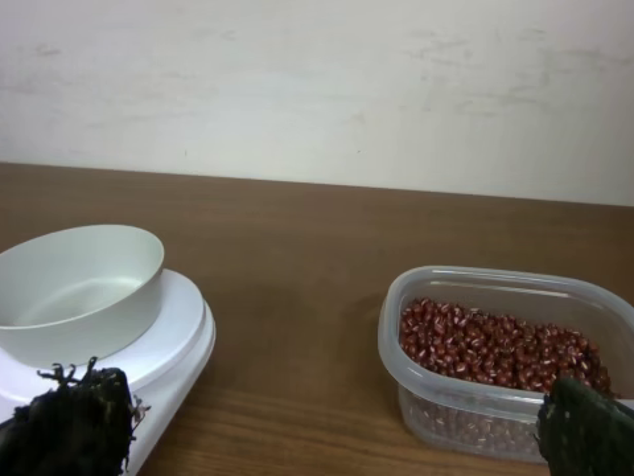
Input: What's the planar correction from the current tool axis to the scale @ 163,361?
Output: left 11.8 centimeters / down 11.9 centimeters
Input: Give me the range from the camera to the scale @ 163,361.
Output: 27.9 centimeters
